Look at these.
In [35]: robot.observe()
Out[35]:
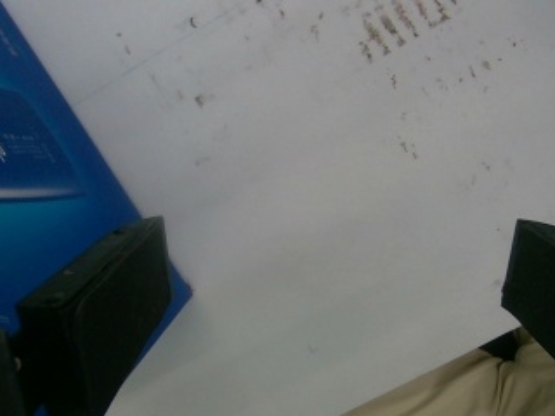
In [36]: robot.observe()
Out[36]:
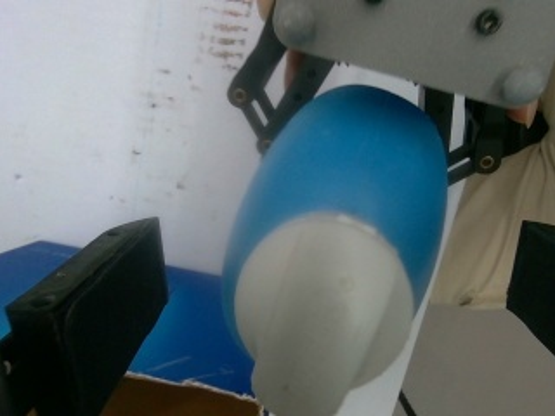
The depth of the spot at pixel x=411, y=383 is 96.3 cm.
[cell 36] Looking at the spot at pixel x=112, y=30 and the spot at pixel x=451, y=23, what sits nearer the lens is the spot at pixel x=451, y=23.
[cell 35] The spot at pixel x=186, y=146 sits 26.8 cm from the camera.
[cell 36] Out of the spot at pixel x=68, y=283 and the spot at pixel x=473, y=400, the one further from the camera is the spot at pixel x=473, y=400.
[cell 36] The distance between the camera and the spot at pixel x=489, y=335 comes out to 91.5 cm.
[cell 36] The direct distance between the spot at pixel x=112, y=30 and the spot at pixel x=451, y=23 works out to 32.0 cm.
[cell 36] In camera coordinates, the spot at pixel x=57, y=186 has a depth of 37.1 cm.
